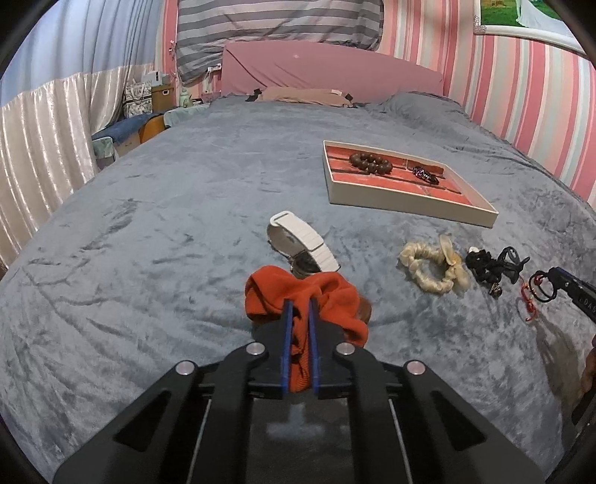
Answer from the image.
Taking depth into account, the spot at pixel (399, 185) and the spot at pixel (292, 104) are 118.1 cm apart.
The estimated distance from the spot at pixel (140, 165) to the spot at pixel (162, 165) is 7.5 cm.
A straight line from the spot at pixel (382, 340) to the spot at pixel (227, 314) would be 13.1 cm long.
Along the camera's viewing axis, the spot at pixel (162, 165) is 41.6 cm out.
